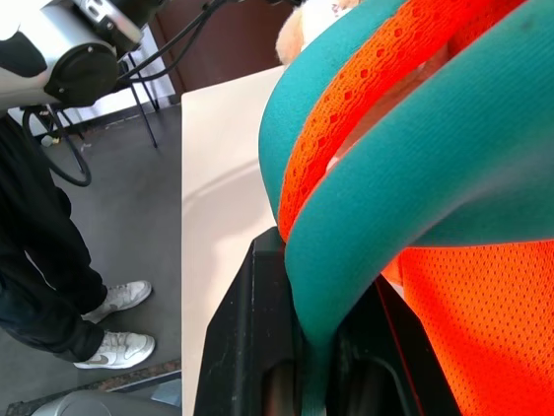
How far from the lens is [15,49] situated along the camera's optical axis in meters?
0.29

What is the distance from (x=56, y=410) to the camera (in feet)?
1.06

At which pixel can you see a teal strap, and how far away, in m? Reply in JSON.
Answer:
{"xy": [352, 253], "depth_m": 0.056}

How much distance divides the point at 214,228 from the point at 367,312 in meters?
0.36

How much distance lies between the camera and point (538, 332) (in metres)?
0.11

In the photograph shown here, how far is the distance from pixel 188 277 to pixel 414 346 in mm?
325

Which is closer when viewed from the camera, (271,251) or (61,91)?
(271,251)

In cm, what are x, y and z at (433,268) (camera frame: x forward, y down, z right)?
(12.6, 2.0, 5.0)

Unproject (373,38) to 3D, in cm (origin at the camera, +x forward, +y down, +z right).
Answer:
(6.2, -2.7, 1.5)

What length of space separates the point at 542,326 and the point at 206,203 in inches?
14.61

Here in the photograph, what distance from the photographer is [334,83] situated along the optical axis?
0.06m

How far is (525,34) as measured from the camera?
0.05 meters

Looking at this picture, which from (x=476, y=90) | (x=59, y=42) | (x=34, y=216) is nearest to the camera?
(x=476, y=90)

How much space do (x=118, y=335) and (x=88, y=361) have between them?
0.09 meters

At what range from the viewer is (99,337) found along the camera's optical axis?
95.7 cm

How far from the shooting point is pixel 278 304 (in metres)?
0.06

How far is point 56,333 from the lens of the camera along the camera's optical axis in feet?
2.91

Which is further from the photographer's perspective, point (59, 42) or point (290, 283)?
point (59, 42)
